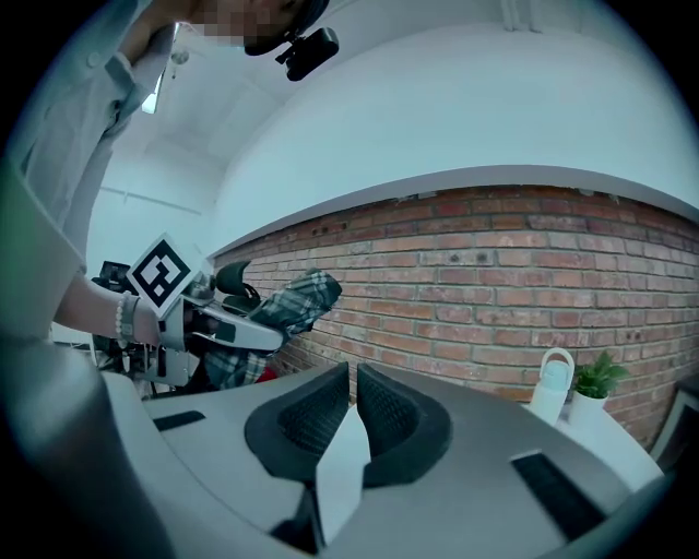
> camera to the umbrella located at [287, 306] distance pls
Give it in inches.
8
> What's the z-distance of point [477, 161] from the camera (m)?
0.34
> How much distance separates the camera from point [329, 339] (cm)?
76
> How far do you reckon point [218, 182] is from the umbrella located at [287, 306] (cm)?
385
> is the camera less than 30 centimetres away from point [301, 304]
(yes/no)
yes
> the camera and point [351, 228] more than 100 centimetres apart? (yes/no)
no
